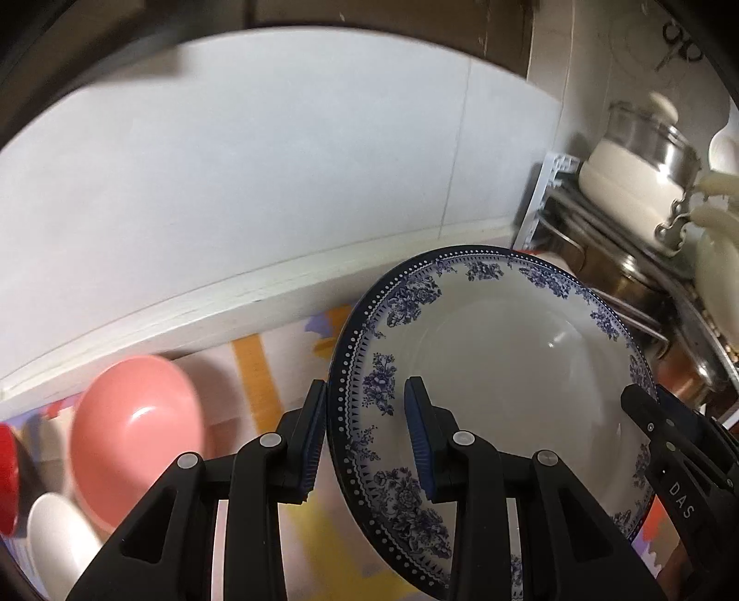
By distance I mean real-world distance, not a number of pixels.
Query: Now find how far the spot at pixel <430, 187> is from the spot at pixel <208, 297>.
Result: Approx. 20.9 cm
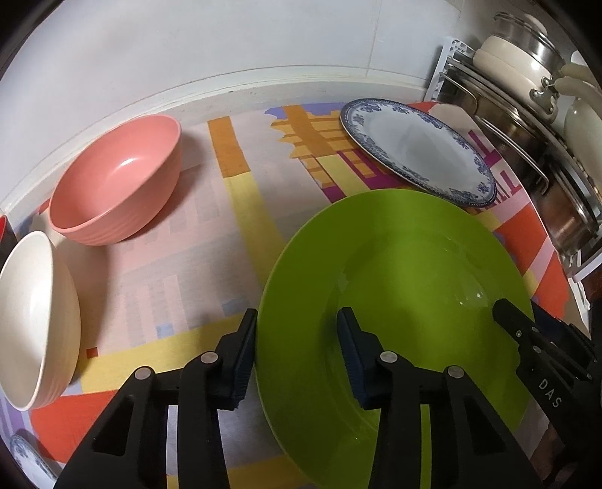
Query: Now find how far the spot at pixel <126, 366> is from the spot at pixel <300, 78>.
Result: Approx. 31.9 cm
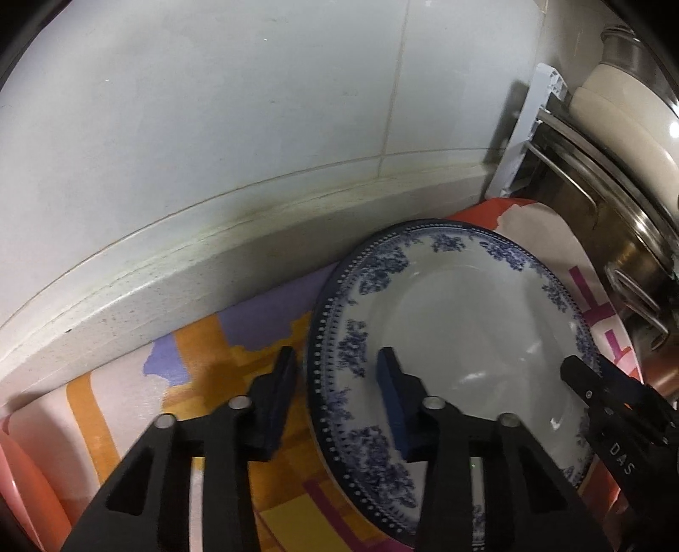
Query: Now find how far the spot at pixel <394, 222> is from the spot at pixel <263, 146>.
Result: Approx. 10.1 cm
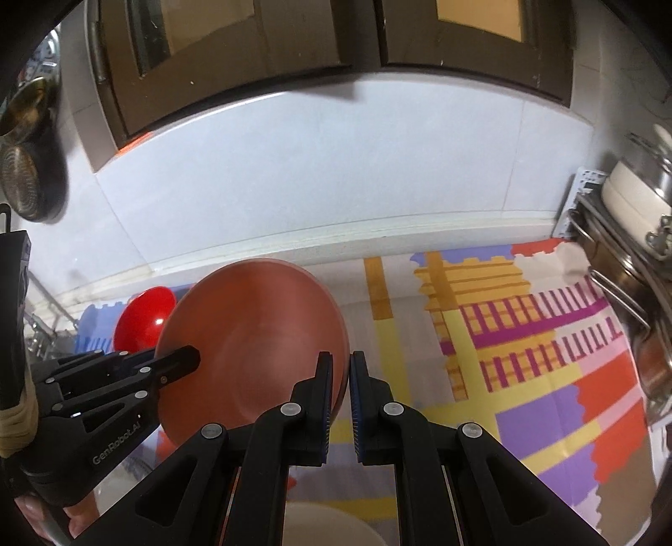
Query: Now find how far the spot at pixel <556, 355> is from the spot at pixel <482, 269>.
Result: Approx. 16.2 cm
